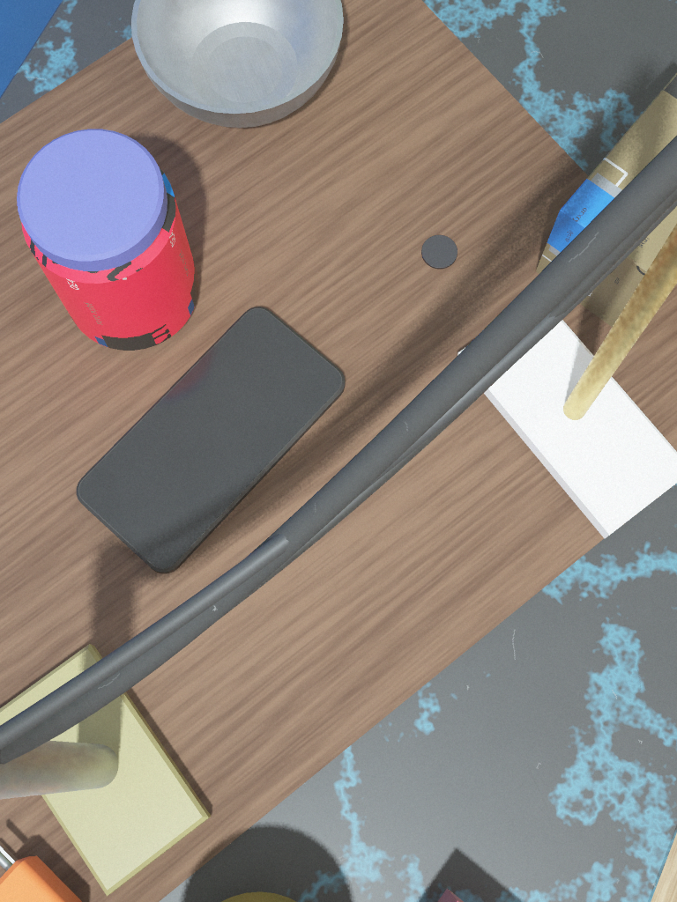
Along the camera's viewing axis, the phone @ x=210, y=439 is 593mm out.
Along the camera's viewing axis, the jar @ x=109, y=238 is 508mm out.
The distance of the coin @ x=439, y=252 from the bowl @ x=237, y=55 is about 172mm.
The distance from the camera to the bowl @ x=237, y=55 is 661mm.
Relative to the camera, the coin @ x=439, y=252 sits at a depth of 628mm.
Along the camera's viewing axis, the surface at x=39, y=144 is 650mm out.
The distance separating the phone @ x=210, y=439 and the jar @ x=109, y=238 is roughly 130mm.
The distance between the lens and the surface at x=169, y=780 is 540mm.
